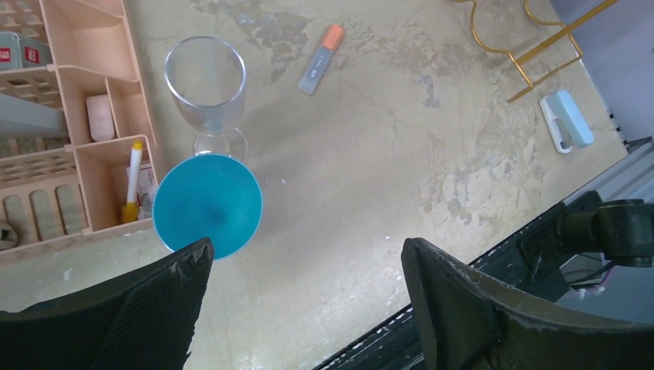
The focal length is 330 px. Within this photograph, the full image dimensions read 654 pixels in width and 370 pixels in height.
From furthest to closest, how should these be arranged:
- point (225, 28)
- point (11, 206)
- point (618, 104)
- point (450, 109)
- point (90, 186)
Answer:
point (618, 104) → point (450, 109) → point (225, 28) → point (11, 206) → point (90, 186)

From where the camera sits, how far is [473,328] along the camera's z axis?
90 millimetres

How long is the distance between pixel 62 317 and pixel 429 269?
0.109m

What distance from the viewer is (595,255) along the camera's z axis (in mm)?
551

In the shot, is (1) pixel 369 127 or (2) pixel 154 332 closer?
(2) pixel 154 332

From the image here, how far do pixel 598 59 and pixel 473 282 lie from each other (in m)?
0.796

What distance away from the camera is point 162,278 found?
104mm

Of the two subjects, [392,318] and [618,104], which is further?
[618,104]

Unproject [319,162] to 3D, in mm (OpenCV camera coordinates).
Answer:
(-17, -36, 461)

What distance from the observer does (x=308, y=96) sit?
1.545 feet

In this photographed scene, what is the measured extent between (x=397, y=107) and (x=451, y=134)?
0.327 feet

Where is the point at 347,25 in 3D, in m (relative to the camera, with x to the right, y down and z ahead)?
(0.024, -0.248, 0.505)

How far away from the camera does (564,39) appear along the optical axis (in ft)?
2.071

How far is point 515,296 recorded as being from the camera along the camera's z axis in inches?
3.33

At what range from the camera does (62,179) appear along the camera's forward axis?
37.0 centimetres

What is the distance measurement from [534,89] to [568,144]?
11.3 cm

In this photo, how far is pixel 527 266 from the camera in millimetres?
521
